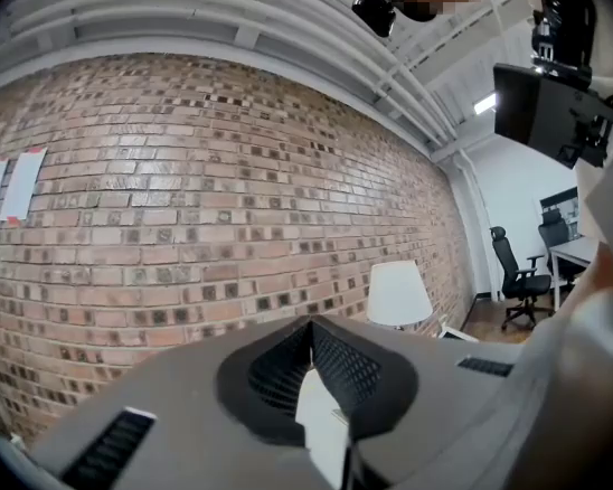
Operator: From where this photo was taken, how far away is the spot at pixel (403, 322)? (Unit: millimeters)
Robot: approx. 417 mm
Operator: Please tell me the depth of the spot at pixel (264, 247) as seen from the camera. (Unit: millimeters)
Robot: approx. 570 mm
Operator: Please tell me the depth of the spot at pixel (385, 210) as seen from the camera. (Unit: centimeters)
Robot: approx. 98.3 cm
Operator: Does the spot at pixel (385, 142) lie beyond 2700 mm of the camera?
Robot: no
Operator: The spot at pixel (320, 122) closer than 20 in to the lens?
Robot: no
